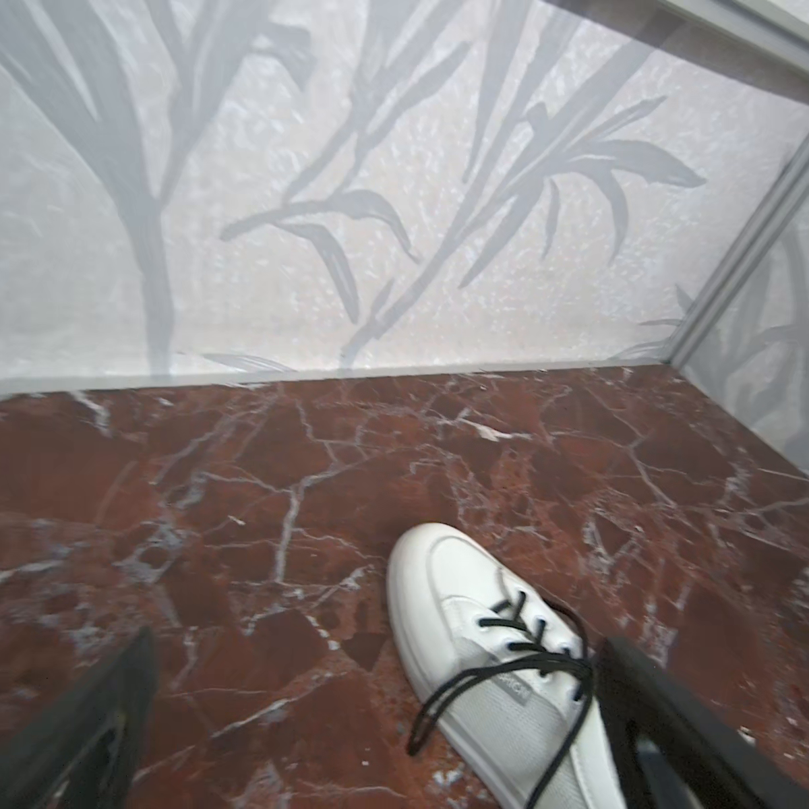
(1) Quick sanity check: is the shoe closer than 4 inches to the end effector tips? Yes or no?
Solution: no
